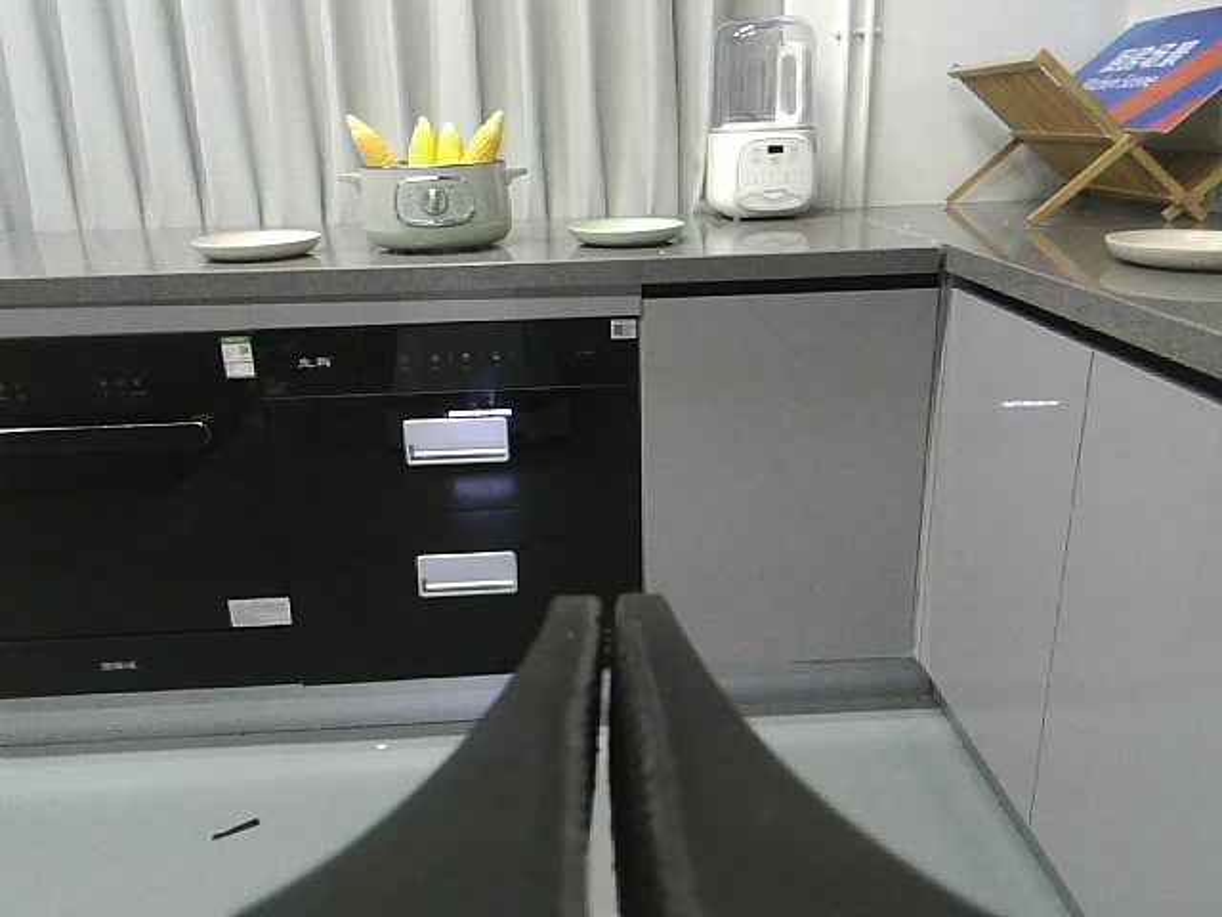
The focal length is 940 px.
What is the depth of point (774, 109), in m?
1.816
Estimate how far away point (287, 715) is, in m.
1.651
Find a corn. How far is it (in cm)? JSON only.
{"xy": [375, 151], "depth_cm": 151.0}
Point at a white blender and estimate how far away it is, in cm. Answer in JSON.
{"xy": [760, 119], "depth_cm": 183.2}
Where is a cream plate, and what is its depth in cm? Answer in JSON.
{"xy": [260, 243], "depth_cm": 147.3}
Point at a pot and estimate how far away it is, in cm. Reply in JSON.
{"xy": [417, 209], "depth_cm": 145.0}
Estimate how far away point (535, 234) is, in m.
1.751
